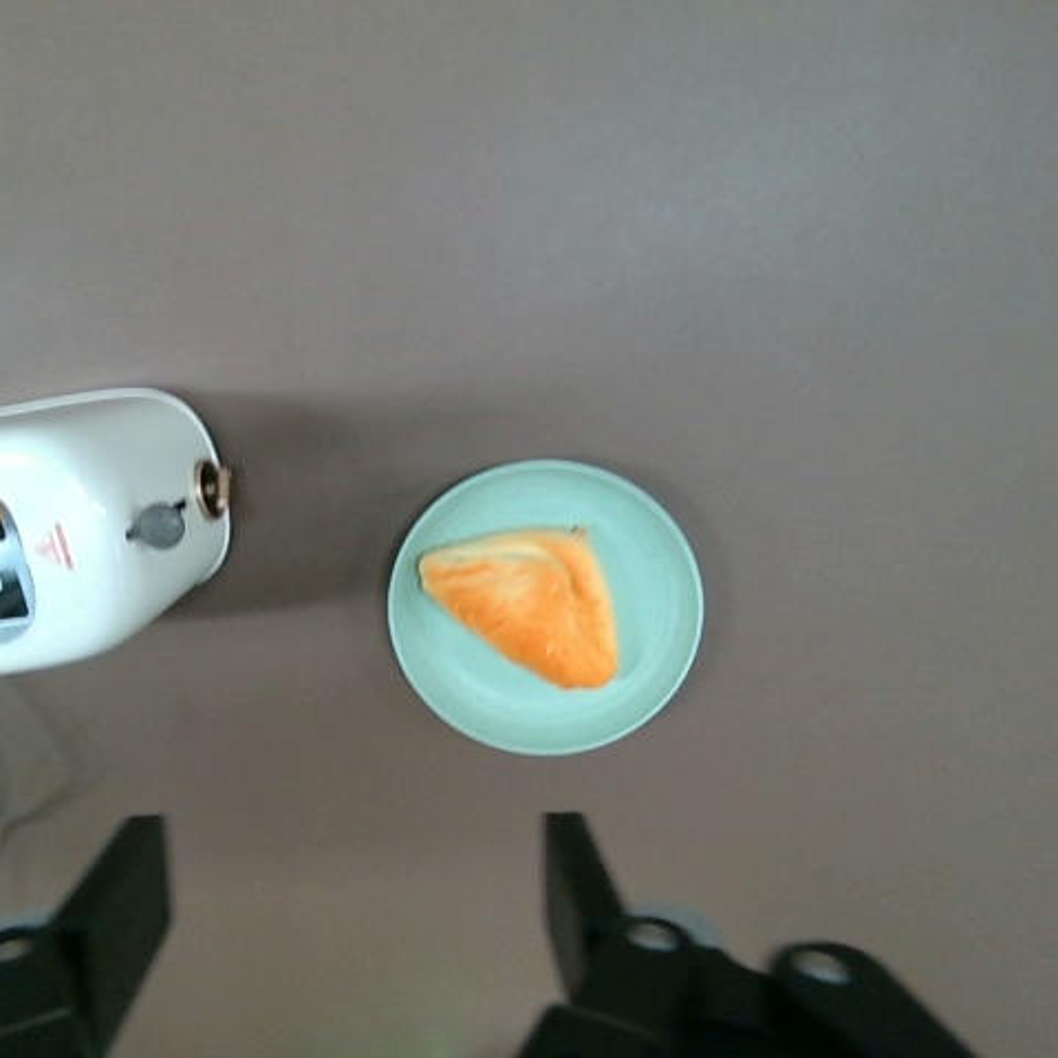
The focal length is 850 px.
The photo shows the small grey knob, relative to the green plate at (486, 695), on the left.
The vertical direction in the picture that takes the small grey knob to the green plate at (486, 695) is down.
